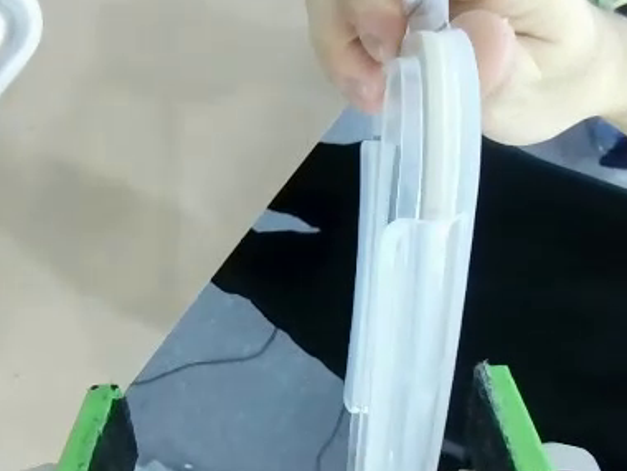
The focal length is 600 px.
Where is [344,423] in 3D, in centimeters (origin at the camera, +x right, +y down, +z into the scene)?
(11.3, 67.7, 209.5)

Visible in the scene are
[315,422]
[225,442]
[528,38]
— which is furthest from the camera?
[315,422]

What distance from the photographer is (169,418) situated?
164.8 centimetres

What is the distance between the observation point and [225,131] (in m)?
0.497

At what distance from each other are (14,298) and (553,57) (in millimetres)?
403

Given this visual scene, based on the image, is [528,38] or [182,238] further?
[182,238]

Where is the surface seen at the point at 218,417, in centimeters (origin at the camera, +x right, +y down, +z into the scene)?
(-28.6, 55.1, 175.1)

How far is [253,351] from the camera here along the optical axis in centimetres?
176.3

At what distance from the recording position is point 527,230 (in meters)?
0.537

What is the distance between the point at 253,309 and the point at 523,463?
5.421 feet

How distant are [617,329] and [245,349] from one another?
1.401 m

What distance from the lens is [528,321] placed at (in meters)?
0.498

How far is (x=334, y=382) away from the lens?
2001 mm

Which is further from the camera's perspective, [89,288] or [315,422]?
[315,422]

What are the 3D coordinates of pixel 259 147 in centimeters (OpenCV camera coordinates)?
(-4.7, -7.7, 52.2)

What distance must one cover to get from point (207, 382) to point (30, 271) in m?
1.334

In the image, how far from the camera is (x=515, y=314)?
0.509 metres

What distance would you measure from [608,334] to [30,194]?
46.6 centimetres

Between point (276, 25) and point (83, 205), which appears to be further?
point (276, 25)

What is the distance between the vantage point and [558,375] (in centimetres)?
46.3

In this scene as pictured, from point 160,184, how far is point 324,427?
1.724 meters

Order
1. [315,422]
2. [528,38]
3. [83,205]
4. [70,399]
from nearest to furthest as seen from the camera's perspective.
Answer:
[528,38]
[83,205]
[70,399]
[315,422]

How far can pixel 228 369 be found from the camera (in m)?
1.727
